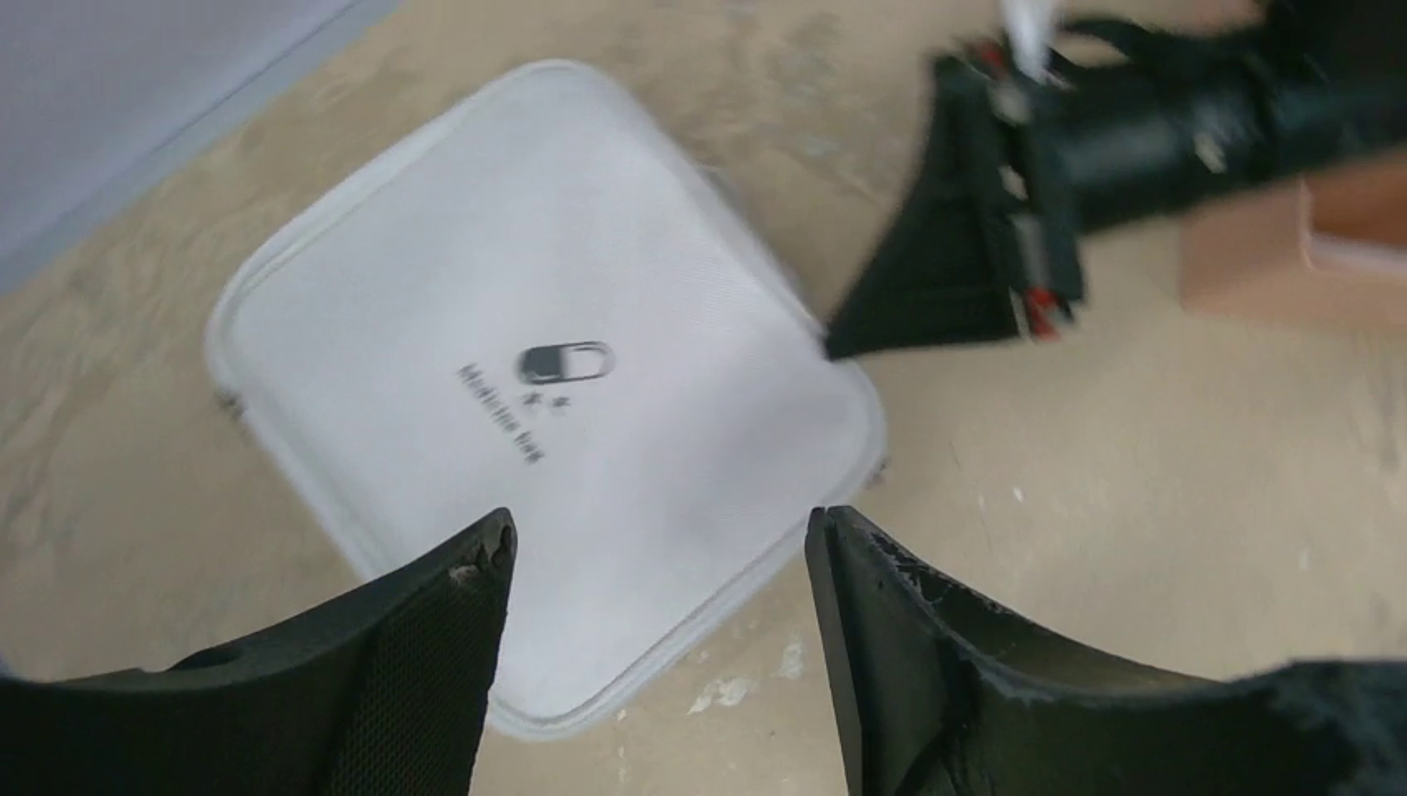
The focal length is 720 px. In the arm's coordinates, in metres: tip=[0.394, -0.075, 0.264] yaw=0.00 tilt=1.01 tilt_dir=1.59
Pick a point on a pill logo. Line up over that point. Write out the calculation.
Pill logo: at (564, 364)
Spot straight below the gripper: (705, 529)
Error right in the picture ≈ -0.063 m
Error up in the picture ≈ 0.072 m
Picture right, in the arm's axes = (cos(yaw), sin(yaw)) = (cos(0.00), sin(0.00)) = (1.000, 0.000)
Picture up, in the arm's axes = (-sin(yaw), cos(yaw)) = (0.000, 1.000)
Move = error right * picture right + error up * picture up = -0.063 * (1.000, 0.000) + 0.072 * (0.000, 1.000) = (-0.063, 0.072) m
Goal = tip + move = (0.394, -0.075) + (-0.063, 0.072) = (0.331, -0.003) m
Distance to move = sqrt((-0.063)^2 + 0.072^2) = 0.096 m
Lined up before the move (within 0.02 m)? 0.096 >= 0.02, so no
